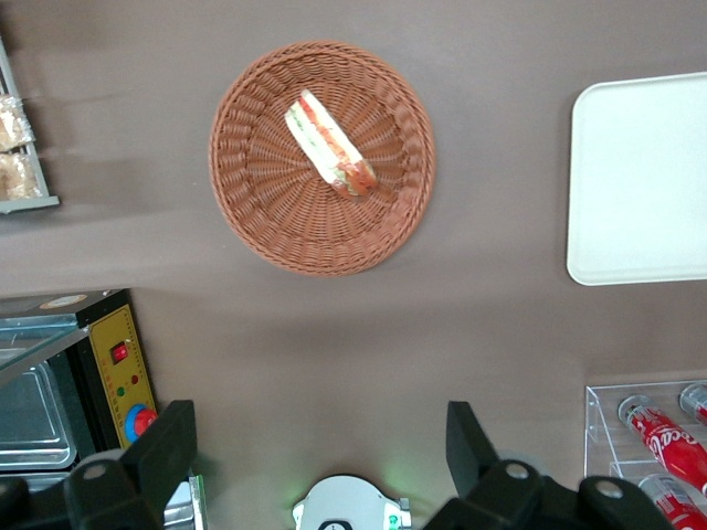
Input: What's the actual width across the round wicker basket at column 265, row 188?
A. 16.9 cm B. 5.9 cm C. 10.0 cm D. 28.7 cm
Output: D
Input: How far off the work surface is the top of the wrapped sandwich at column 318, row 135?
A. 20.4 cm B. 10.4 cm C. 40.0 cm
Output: B
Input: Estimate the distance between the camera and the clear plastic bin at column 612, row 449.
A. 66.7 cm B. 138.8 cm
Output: A
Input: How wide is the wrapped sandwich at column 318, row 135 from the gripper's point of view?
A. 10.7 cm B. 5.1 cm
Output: B
